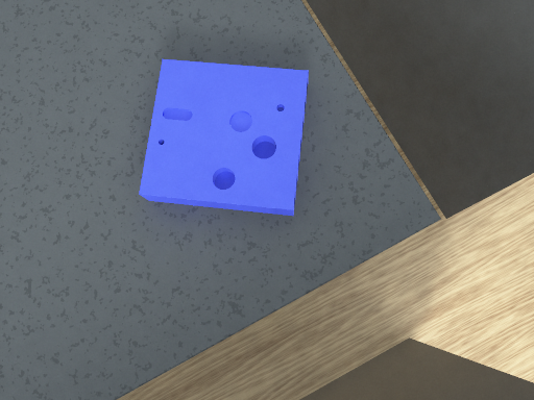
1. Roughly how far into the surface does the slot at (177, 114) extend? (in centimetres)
About 0.7 cm.
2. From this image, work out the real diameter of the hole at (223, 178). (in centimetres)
About 3.1 cm.
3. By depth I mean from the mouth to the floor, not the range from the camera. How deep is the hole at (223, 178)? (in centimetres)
About 1.9 cm.
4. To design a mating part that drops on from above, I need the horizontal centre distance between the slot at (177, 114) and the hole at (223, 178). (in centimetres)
About 11.6 cm.
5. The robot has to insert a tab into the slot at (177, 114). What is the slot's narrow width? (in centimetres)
About 1.7 cm.
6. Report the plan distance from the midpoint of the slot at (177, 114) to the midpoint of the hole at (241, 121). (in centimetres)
About 9.1 cm.
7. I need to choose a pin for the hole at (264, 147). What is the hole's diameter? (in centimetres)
About 3.4 cm.
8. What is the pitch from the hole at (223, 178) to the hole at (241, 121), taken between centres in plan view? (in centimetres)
About 8.5 cm.
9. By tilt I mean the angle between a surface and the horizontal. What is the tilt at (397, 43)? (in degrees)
About 90 deg.
